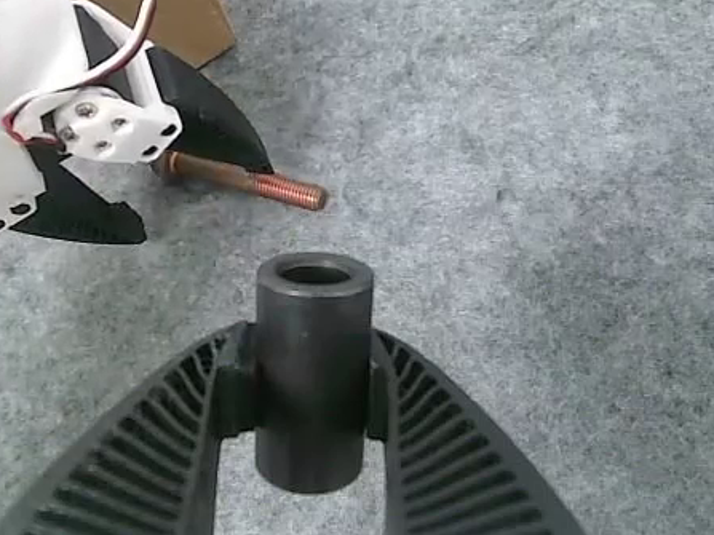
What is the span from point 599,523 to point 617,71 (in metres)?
0.16

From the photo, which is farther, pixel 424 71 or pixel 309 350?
pixel 424 71

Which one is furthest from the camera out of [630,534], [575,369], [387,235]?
[387,235]

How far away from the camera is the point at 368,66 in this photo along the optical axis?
1.000 feet

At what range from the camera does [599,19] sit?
0.28m

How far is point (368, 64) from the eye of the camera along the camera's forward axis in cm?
30.5

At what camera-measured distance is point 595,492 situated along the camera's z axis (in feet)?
0.72

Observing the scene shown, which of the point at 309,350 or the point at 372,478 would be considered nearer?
the point at 309,350

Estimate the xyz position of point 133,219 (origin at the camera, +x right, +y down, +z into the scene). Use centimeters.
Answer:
(-8.7, -1.9, 28.0)

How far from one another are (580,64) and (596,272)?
0.09 metres

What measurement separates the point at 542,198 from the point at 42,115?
6.62 inches

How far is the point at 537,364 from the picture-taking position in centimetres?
23.9

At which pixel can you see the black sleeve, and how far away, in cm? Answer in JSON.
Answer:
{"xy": [313, 363], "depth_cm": 11.2}

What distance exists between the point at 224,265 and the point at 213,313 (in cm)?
2.0

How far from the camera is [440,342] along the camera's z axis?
0.821ft

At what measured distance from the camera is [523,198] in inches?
10.35

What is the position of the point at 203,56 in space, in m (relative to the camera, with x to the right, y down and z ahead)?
(-0.069, -0.096, 0.322)

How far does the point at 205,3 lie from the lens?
0.30m
